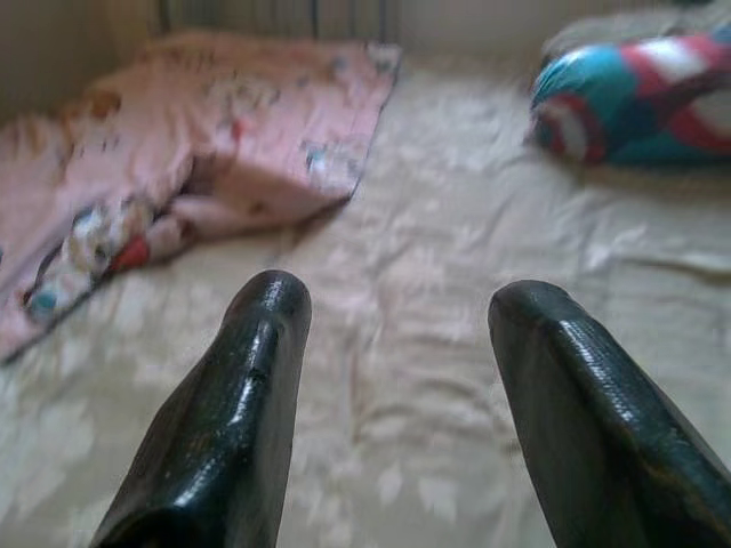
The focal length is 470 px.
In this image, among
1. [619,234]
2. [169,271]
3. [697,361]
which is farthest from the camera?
[619,234]

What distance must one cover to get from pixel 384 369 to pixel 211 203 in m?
0.347

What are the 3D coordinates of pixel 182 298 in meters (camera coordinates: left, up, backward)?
(0.226, -0.030, -0.565)

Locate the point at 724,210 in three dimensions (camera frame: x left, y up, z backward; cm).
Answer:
(-59.1, 10.5, -74.6)

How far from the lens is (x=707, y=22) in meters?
0.897

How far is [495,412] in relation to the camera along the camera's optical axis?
460 millimetres

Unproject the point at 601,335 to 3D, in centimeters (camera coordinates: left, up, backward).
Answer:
(-3.7, -1.0, -7.2)

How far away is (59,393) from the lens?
453 millimetres

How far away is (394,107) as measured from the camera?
102.4 centimetres

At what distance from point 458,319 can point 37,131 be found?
0.837 meters

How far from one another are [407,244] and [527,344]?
0.589 metres

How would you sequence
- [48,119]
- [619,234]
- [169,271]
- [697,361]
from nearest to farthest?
[697,361]
[169,271]
[619,234]
[48,119]

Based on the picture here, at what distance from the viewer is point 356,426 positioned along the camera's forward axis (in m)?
0.446

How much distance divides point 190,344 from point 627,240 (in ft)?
2.063

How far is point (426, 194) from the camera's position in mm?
771

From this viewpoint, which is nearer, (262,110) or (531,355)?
(531,355)

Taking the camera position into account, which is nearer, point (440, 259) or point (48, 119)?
point (440, 259)

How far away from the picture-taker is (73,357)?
1.598 ft

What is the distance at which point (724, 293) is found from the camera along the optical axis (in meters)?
0.604

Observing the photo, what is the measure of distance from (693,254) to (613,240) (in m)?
0.109

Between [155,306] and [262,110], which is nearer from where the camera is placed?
[155,306]

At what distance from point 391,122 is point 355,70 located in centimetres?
23.9

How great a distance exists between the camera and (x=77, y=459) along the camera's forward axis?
402 mm
